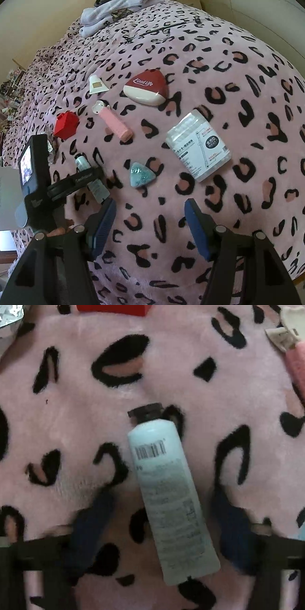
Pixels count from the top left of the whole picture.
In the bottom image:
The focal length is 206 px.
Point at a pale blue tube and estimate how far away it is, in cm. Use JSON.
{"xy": [168, 497], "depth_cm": 9.5}
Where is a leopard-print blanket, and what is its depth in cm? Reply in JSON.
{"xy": [61, 400], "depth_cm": 10.2}
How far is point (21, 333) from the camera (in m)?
0.108
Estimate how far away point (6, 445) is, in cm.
9.5
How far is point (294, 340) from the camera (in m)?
0.097
